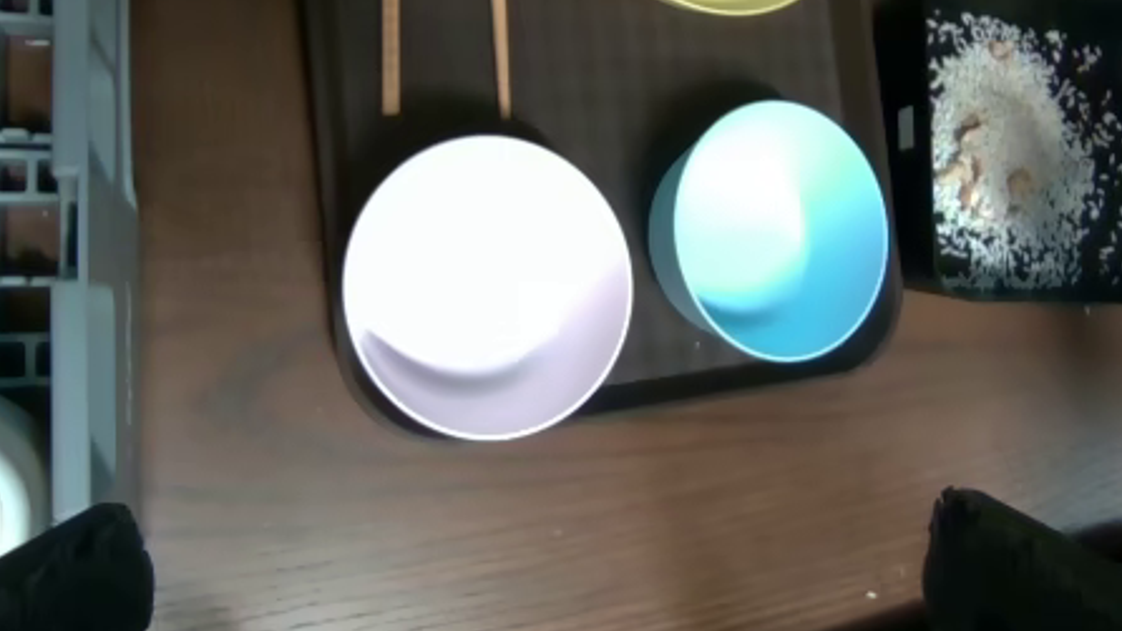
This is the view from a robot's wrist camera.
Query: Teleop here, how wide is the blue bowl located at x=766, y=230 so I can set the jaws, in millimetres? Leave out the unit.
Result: 117
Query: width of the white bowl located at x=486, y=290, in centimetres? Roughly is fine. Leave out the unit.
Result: 12
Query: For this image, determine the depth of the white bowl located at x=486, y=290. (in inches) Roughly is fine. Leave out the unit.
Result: 14
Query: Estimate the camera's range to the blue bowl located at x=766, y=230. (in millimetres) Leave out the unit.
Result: 413
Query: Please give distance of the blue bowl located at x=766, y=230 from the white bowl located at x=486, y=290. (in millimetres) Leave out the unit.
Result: 150
